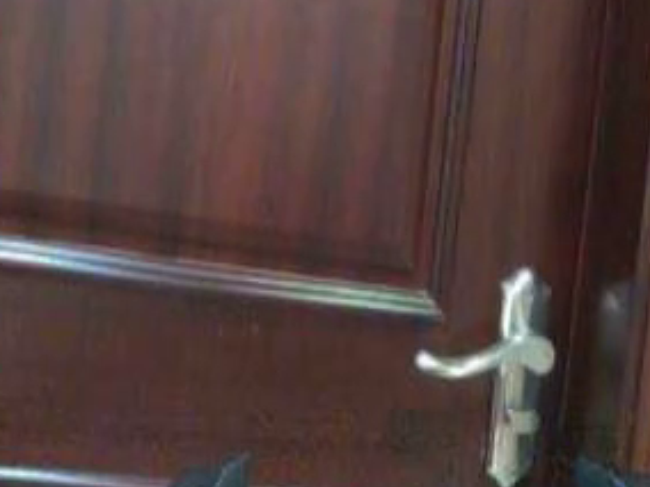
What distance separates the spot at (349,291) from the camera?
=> 63 centimetres.
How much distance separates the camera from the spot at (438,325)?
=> 63 centimetres.
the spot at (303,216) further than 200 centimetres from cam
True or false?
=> False.
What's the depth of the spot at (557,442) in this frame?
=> 64 centimetres.
